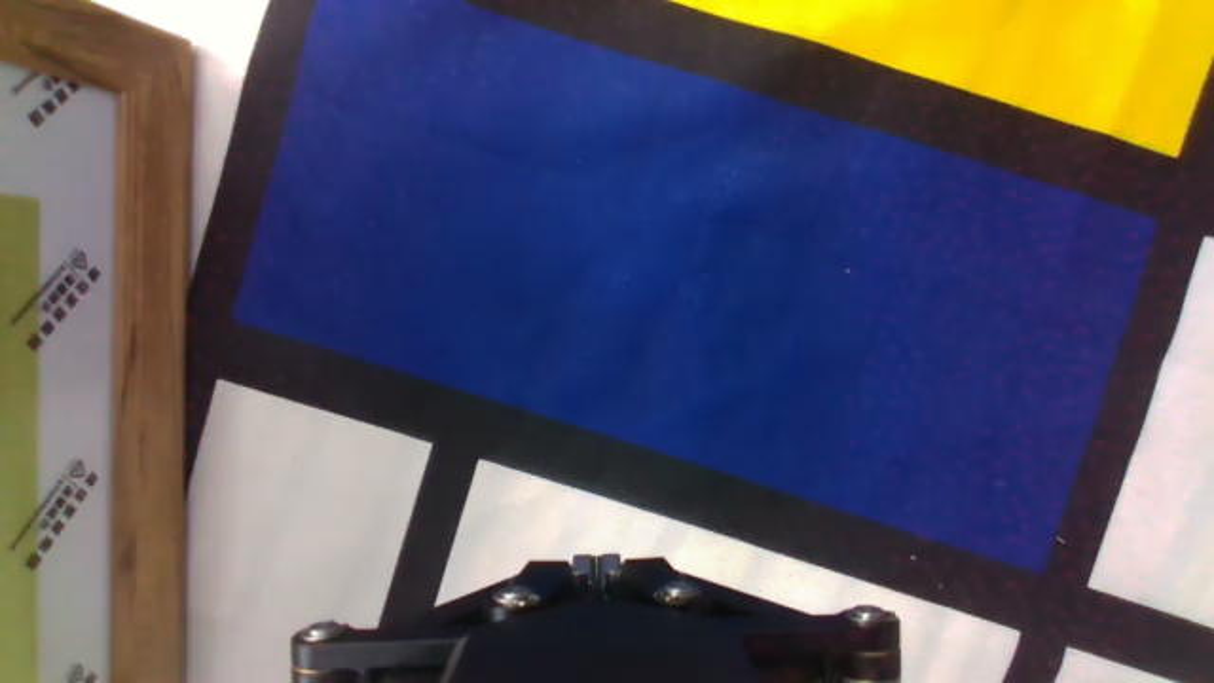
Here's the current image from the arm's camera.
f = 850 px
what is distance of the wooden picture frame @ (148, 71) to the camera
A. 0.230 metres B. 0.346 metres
B
